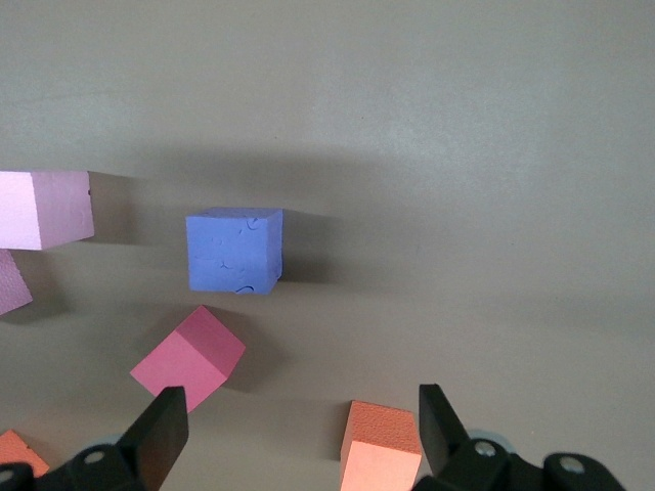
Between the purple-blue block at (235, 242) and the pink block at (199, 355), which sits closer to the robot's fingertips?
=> the purple-blue block
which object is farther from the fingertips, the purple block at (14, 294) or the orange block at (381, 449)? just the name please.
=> the purple block
